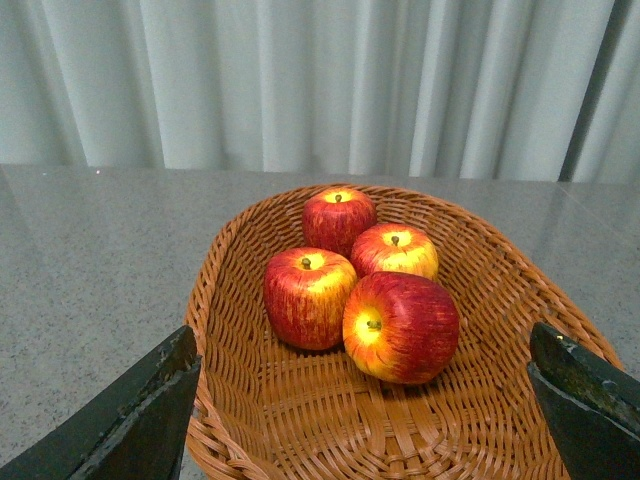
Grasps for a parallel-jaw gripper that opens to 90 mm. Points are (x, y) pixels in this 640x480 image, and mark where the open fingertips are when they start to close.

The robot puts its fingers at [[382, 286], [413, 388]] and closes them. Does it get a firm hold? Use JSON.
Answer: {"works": true}

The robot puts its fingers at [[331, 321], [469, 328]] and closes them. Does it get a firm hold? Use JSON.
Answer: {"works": true}

